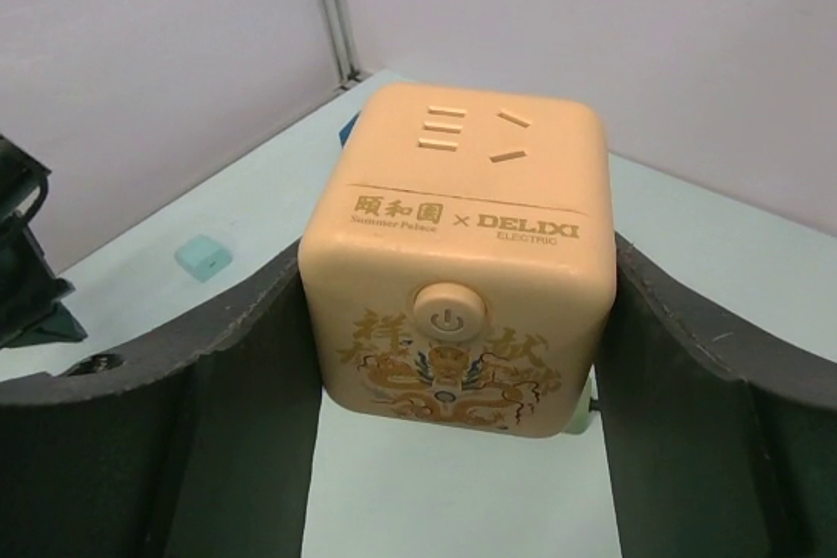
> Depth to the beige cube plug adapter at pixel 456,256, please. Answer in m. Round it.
0.11 metres
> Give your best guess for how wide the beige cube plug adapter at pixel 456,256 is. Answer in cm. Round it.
6 centimetres
